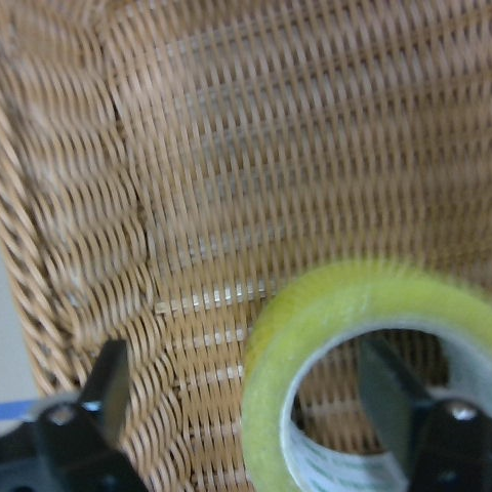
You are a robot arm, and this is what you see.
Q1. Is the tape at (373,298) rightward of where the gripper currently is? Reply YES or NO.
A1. YES

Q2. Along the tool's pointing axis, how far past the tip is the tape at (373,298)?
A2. about 20 mm

